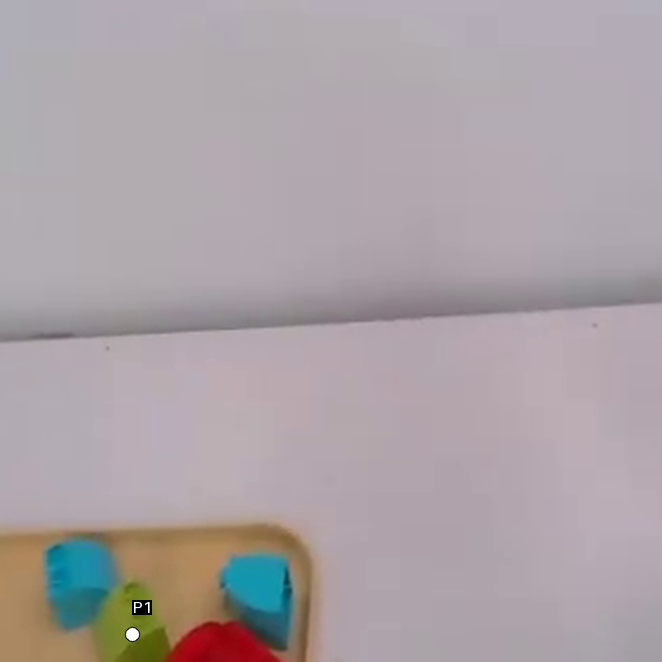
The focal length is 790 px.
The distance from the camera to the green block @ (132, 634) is 36.3 cm.
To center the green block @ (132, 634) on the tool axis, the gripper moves 10.3 cm to the left and 24.8 cm down.
